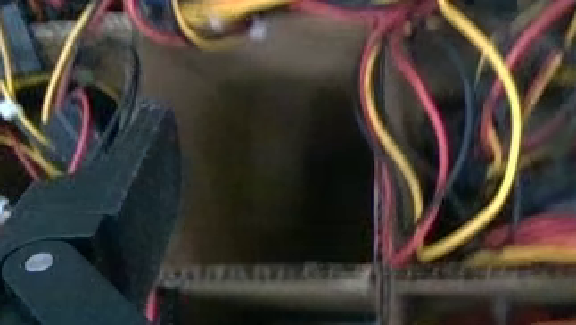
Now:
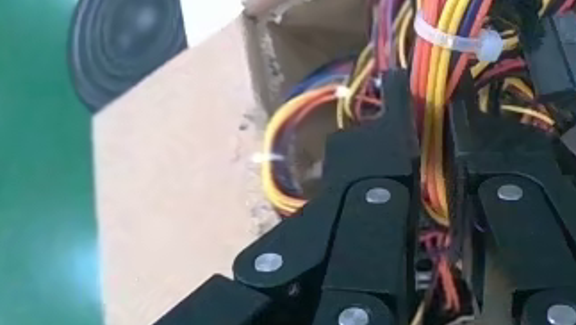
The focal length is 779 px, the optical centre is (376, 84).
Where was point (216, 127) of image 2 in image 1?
out of view
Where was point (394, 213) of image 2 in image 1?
on the gripper
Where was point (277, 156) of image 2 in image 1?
out of view
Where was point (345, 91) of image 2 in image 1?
out of view
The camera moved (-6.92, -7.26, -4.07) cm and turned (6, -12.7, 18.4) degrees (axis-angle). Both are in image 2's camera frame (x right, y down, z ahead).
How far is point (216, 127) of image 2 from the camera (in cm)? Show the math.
In image 1: out of view, so can't triangulate
Estimated depth ≈ 41.5 cm
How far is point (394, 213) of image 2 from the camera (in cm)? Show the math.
In image 1: it moves with the camera, so can't triangulate
Estimated depth ≈ 12.0 cm
